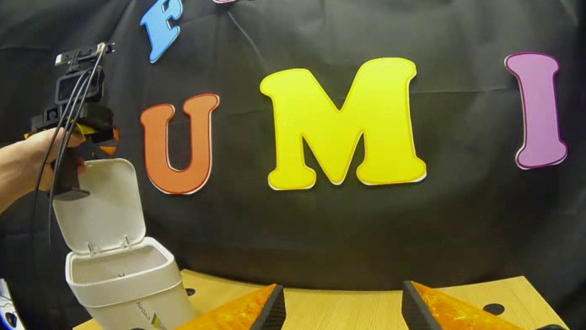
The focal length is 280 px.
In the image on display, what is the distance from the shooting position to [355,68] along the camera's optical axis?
1.786ft

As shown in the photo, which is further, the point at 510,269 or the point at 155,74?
the point at 155,74

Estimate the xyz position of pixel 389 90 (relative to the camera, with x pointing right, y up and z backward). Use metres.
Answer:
(0.197, 0.178, -0.517)

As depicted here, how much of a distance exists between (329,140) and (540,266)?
0.702 metres

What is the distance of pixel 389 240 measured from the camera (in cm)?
56.7

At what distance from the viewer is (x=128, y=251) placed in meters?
0.476

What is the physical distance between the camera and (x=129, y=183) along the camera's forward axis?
0.497m

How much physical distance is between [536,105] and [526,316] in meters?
0.565

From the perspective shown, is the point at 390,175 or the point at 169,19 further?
the point at 169,19

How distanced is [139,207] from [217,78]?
1.347 ft

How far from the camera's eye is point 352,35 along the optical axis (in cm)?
54.5

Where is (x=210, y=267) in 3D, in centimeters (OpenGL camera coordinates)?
(-26.8, -34.9, -75.6)

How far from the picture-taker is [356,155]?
555 mm

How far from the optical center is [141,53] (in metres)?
0.761

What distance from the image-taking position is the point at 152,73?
74.0cm

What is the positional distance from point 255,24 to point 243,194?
19.89 inches

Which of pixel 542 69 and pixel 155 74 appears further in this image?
pixel 155 74

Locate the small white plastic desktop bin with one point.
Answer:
(122,283)
